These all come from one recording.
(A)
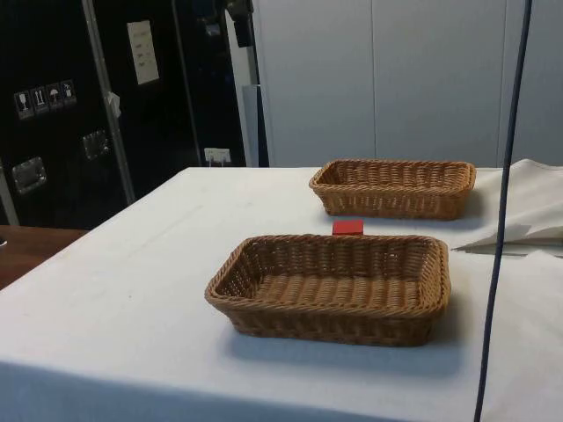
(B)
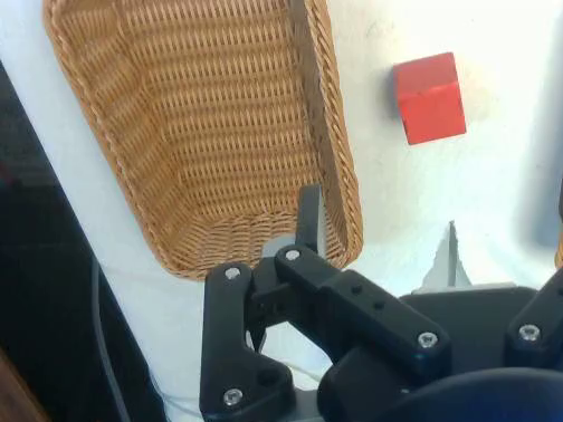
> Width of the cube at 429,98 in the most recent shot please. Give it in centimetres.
~5.1 centimeters.
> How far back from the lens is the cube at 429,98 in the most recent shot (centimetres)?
~52.1 centimeters.
